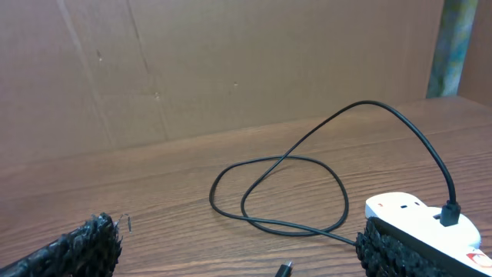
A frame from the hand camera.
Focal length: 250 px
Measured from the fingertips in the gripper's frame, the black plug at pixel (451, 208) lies 0.125 metres right, 0.029 metres down and 0.046 metres forward.
